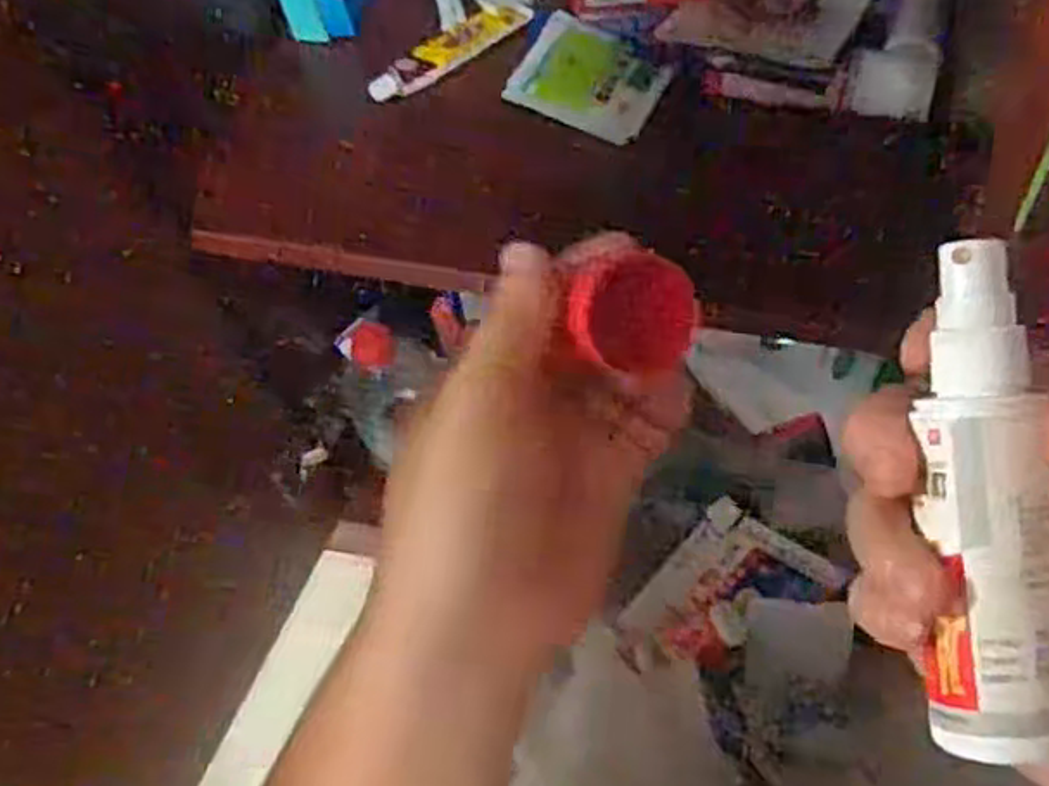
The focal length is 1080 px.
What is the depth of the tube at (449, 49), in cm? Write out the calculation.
Edges: (371, 100), (524, 9)
True size ~ 10.3 cm
Apparent size = sqrt((524 - 371)**2 + (100 - 9)**2) = 178 px
Distance from the camera = focal length * true size / apparent size = 1080 * 10.3 / 178 = 62.5 cm
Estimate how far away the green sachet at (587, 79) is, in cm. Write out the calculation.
Edges: (524, 53), (654, 110)
True size ~ 8.0 cm
Apparent size = sqrt((654 - 524)**2 + (110 - 53)**2) = 142 px
Distance from the camera = focal length * true size / apparent size = 1080 * 8.0 / 142 = 60.8 cm
